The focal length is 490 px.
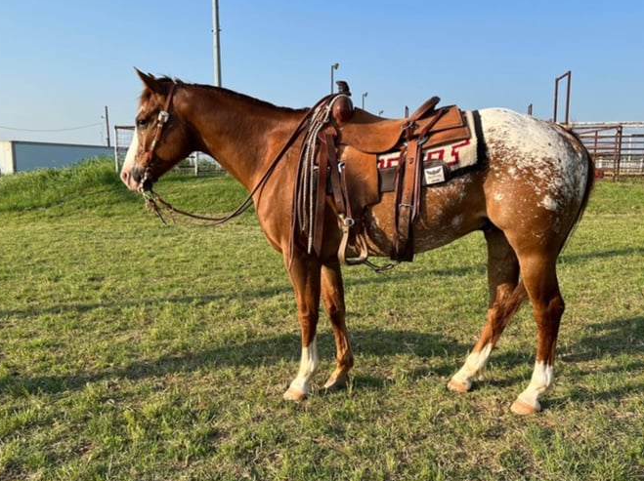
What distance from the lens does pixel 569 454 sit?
253cm

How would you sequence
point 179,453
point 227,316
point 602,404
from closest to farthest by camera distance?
1. point 179,453
2. point 602,404
3. point 227,316

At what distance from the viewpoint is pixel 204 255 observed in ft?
25.8

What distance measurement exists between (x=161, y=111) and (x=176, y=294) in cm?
295

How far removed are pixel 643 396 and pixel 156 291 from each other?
193 inches

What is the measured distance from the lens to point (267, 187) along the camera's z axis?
3.24 metres

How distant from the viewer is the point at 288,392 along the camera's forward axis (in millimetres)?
3240

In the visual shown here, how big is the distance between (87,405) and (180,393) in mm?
564

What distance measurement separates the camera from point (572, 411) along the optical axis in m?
2.99

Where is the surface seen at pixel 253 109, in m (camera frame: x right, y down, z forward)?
(-0.47, -0.91, 3.39)

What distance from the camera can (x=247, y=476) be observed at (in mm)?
2409

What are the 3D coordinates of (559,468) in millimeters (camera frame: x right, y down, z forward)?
(1187, 1143, 2414)

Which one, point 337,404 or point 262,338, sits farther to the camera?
point 262,338

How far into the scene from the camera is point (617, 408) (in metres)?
3.00

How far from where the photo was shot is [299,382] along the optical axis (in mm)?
3263

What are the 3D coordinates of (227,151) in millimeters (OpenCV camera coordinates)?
(-653, -613, 3378)

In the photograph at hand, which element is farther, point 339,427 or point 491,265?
point 491,265

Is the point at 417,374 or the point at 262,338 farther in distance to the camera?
the point at 262,338

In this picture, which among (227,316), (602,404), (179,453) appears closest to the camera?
(179,453)

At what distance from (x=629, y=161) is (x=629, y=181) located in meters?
1.44

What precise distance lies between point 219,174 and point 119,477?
15953mm

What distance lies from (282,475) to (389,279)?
156 inches

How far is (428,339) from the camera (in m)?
4.20
